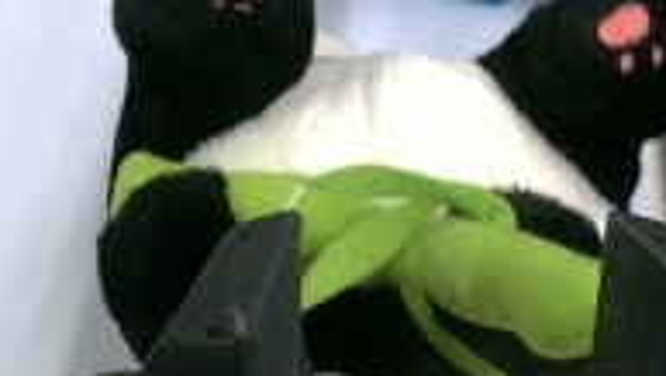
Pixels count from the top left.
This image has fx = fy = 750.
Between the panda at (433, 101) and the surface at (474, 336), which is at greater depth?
the panda at (433, 101)
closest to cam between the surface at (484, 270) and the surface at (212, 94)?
the surface at (484, 270)
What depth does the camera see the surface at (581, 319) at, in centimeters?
12.0 centimeters
